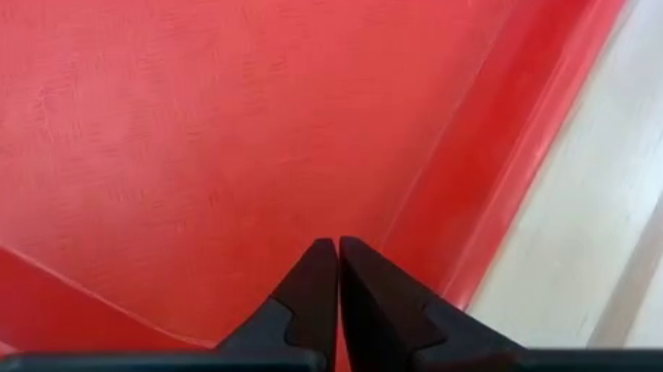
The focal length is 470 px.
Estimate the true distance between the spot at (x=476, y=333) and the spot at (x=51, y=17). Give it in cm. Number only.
13.5

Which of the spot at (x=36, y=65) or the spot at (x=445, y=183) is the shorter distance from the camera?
spot at (x=36, y=65)

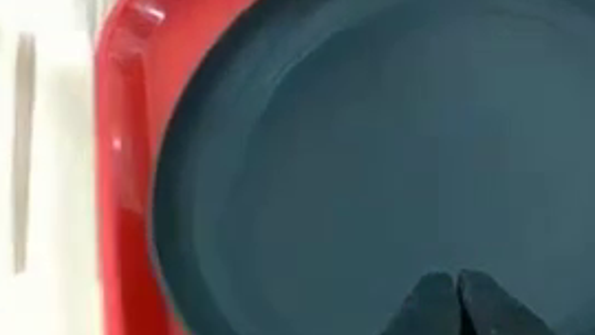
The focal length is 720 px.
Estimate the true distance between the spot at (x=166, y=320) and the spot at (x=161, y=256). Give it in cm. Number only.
3.6

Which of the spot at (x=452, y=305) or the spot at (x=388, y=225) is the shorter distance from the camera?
spot at (x=452, y=305)

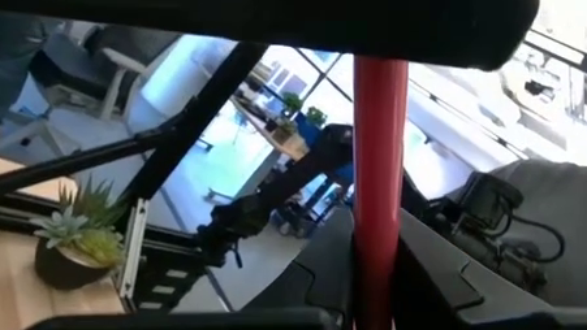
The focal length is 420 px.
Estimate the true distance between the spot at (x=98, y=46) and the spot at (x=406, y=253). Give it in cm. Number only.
288.2

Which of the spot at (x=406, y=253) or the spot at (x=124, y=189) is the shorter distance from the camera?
spot at (x=406, y=253)

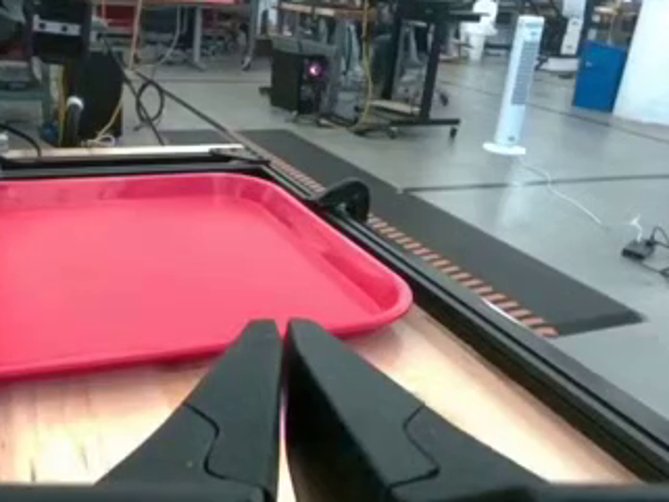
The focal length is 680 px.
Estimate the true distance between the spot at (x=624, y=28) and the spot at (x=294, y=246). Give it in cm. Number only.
562.4

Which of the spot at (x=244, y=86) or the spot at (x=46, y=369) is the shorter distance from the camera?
spot at (x=46, y=369)

